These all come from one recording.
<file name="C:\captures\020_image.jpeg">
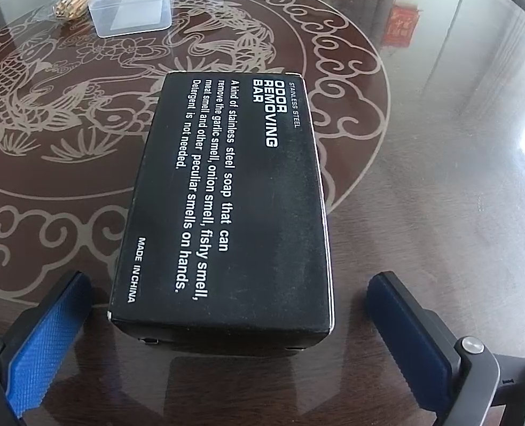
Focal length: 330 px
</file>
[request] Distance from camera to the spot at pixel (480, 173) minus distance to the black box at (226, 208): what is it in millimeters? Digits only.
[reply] 72
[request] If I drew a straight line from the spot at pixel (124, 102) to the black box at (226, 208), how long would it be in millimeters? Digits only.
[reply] 122
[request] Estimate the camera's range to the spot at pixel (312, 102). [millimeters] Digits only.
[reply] 184
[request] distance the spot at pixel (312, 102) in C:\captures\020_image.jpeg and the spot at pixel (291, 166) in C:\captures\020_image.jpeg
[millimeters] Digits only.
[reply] 94
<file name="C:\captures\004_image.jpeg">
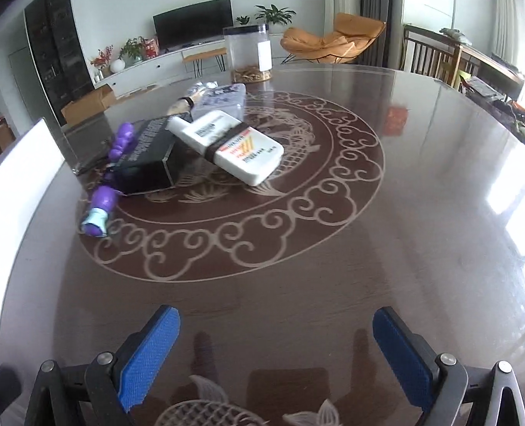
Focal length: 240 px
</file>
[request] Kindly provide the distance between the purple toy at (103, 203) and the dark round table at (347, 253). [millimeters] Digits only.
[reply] 212
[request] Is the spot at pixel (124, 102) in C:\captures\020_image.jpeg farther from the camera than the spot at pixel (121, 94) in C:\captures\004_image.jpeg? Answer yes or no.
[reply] No
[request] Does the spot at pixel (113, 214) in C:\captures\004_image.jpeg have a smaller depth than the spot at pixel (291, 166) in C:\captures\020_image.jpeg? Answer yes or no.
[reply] No
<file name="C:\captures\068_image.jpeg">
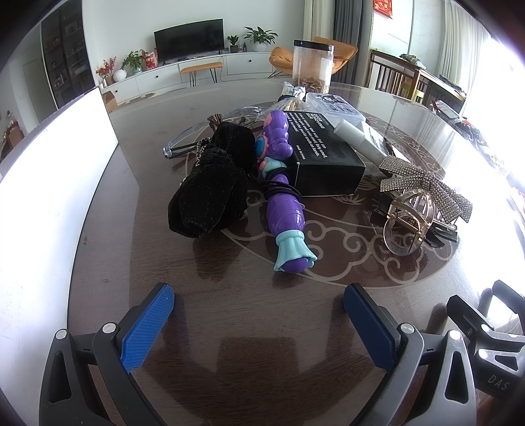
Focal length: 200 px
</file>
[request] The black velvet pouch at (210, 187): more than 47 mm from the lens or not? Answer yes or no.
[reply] Yes
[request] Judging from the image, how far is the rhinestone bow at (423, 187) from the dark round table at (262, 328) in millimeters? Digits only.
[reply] 141
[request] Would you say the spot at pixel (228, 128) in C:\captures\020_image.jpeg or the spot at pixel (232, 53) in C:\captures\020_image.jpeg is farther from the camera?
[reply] spot at pixel (232, 53) in C:\captures\020_image.jpeg
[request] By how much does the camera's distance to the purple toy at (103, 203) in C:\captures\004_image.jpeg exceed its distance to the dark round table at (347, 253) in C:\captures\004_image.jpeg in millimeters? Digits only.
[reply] 25
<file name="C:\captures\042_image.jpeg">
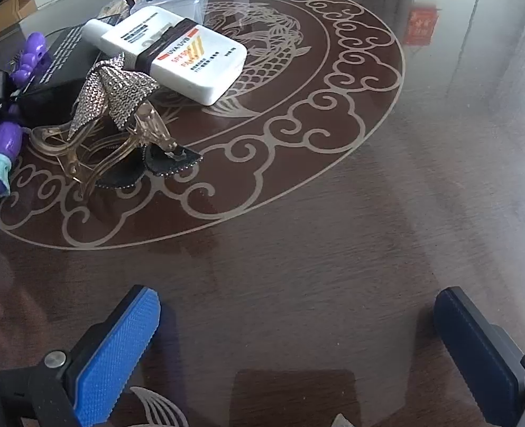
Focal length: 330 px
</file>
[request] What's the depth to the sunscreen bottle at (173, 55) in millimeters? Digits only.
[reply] 175
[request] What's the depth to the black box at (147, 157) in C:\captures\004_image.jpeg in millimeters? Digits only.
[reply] 202
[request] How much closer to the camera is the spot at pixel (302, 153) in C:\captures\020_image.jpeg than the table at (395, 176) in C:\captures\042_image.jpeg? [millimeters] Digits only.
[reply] 42
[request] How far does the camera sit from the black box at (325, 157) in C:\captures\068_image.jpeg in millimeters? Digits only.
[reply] 134
